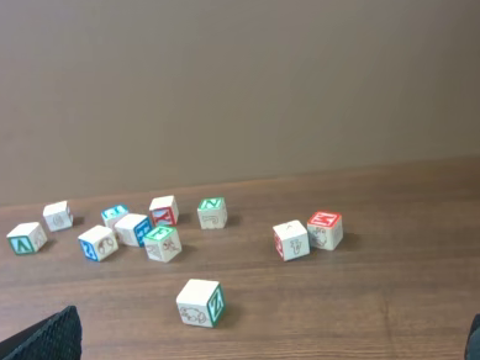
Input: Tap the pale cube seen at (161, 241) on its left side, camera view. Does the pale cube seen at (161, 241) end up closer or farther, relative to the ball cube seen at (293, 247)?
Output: closer
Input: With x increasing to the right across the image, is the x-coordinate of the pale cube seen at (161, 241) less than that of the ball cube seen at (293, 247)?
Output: yes
